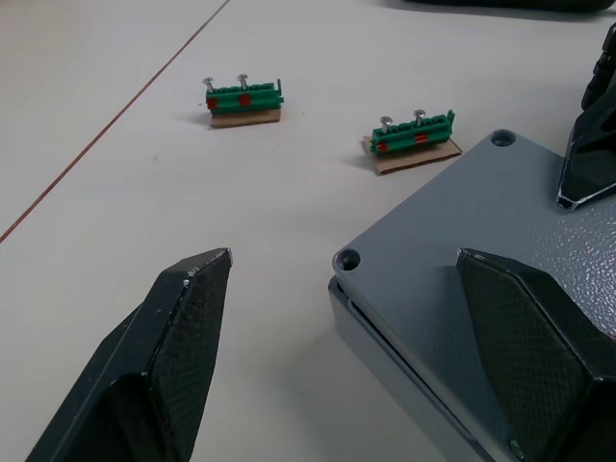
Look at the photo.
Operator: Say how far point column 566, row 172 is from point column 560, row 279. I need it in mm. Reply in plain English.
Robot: The distance of point column 566, row 172 from point column 560, row 279 is about 37 millimeters.
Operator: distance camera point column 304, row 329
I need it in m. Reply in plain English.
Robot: From the lens, point column 304, row 329 is about 0.156 meters away.
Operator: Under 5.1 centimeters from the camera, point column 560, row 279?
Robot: No
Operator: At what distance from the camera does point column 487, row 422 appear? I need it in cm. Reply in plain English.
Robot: The distance between the lens and point column 487, row 422 is 8.2 centimeters.
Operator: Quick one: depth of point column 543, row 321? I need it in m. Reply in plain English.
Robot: The distance between the lens and point column 543, row 321 is 0.064 meters.
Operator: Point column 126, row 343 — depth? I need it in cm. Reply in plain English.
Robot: The estimated depth of point column 126, row 343 from the camera is 6.0 centimeters.
